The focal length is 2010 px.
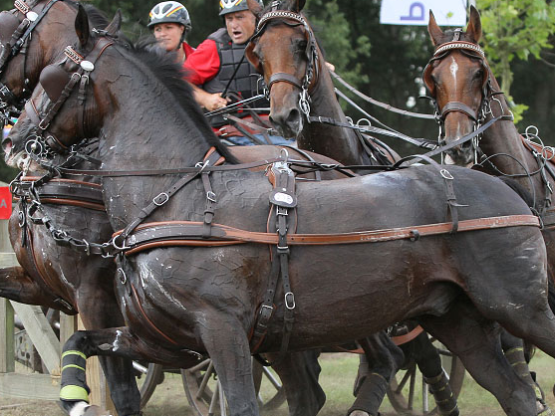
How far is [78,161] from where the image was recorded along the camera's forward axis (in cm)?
1174

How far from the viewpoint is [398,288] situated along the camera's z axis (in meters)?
9.75

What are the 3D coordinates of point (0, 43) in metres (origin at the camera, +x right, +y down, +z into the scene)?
(-1.52, -0.90, 11.08)

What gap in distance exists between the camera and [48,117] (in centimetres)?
1023

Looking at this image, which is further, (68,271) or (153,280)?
(68,271)

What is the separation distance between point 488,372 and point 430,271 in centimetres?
91

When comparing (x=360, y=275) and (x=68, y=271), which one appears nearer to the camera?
(x=360, y=275)

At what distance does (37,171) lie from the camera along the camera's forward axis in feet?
38.7

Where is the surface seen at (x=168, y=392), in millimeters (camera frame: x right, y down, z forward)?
(-1074, 1828, 19894)

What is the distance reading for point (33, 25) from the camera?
428 inches

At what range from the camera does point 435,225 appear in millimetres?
9749

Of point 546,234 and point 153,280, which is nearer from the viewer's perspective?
point 153,280

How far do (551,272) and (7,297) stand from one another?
343 centimetres

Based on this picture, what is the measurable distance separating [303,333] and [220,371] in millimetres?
522

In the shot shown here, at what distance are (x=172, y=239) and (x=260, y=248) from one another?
0.42 m

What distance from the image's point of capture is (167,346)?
32.5 feet

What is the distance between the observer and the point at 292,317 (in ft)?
31.4

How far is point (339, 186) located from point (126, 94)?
3.95 feet

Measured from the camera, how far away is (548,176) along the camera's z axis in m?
12.8

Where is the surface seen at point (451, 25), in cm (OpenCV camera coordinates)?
(274, -287, 3156)

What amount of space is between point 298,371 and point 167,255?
3032mm
